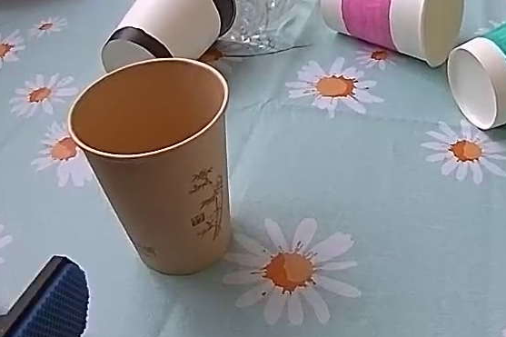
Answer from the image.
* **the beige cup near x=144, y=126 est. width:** 0.057 m
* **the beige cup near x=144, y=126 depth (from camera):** 0.266 m
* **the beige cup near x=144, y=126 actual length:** 0.101 m
